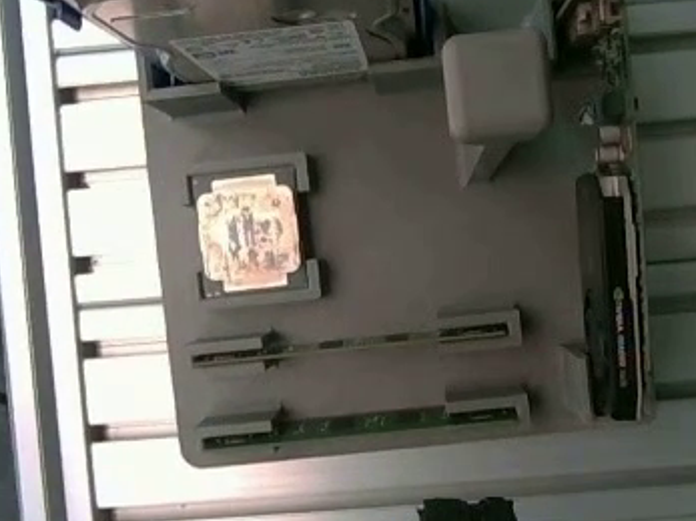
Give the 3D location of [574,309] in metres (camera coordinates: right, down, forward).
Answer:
(0.101, 0.022, 0.345)

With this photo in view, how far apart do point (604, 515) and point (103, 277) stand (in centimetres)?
25.9

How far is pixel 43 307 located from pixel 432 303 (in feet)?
0.607

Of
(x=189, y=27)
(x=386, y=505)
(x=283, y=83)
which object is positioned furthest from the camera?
(x=386, y=505)

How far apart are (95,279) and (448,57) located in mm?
229

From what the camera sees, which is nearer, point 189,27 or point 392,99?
point 189,27

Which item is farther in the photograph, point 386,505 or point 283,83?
point 386,505

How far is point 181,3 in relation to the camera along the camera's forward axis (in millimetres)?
232

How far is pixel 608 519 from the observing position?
354 millimetres

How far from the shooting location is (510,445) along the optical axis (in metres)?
0.359

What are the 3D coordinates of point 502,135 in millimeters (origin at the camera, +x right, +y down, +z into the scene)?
(43, -35, 219)

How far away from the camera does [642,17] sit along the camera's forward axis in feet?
1.147

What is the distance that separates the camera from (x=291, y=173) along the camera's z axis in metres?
0.348

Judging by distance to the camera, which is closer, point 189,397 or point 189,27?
point 189,27

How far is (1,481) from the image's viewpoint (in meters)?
1.284

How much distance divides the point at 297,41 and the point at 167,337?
0.159m

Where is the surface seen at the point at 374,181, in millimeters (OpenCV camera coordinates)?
(12, -35, 355)

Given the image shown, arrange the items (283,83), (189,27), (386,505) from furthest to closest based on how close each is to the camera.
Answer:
(386,505), (283,83), (189,27)

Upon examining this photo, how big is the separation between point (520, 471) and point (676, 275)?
0.116 meters

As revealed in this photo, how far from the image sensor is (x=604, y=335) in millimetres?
285

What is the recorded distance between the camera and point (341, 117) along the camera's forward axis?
35.7cm

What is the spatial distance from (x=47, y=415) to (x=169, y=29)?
0.709 ft

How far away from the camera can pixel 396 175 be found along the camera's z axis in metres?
0.354
